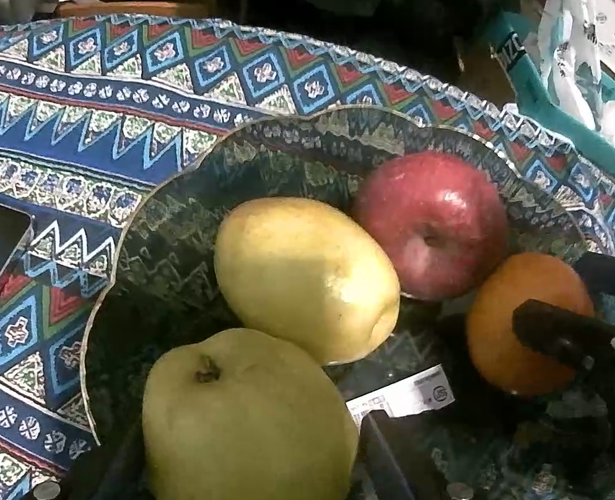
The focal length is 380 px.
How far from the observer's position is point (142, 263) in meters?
0.135

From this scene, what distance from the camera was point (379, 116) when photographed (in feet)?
0.620

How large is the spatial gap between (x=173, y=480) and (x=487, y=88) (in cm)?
60.1

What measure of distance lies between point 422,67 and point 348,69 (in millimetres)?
506

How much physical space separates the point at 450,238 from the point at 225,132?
0.482ft

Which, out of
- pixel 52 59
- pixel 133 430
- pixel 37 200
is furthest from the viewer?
pixel 52 59

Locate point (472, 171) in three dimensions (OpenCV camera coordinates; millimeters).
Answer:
(76, -38, 161)

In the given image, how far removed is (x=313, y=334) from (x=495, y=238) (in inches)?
3.76

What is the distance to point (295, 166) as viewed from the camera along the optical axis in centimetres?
18.6

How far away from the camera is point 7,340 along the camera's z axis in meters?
0.142

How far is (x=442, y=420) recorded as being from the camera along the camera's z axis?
0.162m

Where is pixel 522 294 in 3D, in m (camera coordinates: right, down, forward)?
(0.091, 0.015, 0.140)

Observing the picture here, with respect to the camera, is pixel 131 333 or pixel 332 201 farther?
pixel 332 201

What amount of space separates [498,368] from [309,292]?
9.2 cm

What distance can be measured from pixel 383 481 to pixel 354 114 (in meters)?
0.165

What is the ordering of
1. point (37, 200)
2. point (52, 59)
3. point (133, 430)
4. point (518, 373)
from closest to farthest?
1. point (133, 430)
2. point (518, 373)
3. point (37, 200)
4. point (52, 59)

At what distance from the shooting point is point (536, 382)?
13.7 cm

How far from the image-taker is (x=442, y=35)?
1.733ft

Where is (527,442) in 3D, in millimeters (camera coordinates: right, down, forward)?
(122, 94, 158)

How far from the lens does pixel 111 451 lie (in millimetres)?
69

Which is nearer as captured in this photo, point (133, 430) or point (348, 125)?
point (133, 430)

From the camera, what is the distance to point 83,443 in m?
0.129

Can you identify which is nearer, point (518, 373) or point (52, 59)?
point (518, 373)
